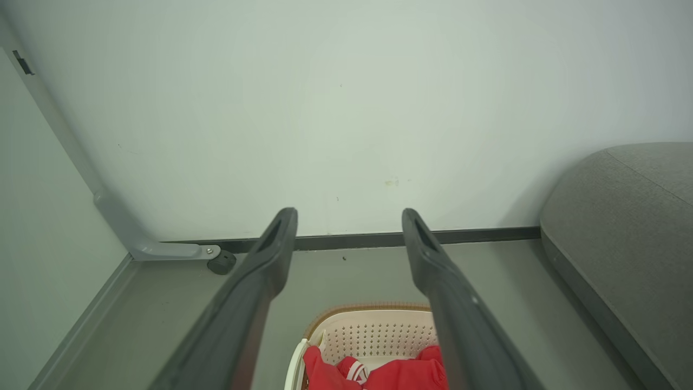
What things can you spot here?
A pale basket, a red fabric-like item, a rounded grey piece of furniture, a white panel on a wheeled metal foot, and two gripper fingers.
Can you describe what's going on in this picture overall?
The camera looks past two dark gripper fingers toward a plain white wall and a grey floor. A pale perforated basket with something red and soft-looking in it sits at the bottom of the view. A rounded grey piece of furniture stands on the right, and a white panel with a wheeled grey metal foot is on the left.
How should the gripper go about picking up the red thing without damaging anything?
Pinch the red material gently and lift it straight up so it doesn't snag on the rim.
I'd like to know the distance between the basket at x=373, y=333 and the surface at x=622, y=337. (Unit: meters) Leave out the unit.
0.463
